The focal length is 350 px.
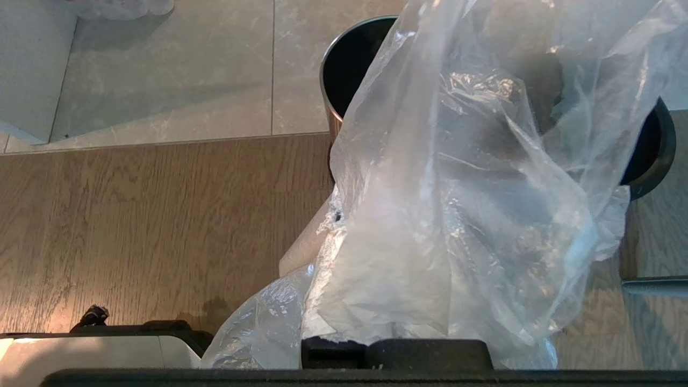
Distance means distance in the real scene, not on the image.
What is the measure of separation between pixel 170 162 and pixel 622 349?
1.006 metres

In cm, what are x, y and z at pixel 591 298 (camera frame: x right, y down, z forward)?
(50.3, 20.6, 69.5)

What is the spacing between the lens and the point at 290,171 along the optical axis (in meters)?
0.752

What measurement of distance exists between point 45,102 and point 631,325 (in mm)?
1349

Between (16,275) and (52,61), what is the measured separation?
19.36 inches

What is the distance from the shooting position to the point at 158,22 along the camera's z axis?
0.889 m

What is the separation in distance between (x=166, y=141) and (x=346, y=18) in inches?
20.80

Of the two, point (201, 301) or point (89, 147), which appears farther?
point (89, 147)

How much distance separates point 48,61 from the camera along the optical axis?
801 mm

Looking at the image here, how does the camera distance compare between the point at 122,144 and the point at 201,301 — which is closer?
the point at 201,301

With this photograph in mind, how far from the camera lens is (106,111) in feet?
2.668

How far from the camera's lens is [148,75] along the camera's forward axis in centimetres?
84.0

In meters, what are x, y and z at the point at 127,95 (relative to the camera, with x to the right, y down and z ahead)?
(-0.519, -0.240, 0.824)

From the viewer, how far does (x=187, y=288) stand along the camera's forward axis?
27.09 inches

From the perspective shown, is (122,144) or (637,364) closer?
(637,364)

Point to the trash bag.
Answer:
[457, 214]

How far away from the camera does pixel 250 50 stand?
850mm

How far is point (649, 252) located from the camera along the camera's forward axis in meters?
0.724
